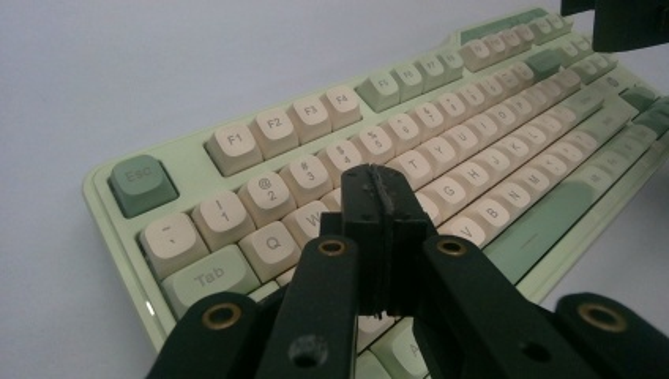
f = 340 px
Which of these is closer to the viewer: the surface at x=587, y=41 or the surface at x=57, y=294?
Pretty sure it's the surface at x=57, y=294.
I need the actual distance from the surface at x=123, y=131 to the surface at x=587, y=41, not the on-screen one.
~331 mm
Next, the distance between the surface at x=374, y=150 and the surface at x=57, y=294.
139 mm or so.
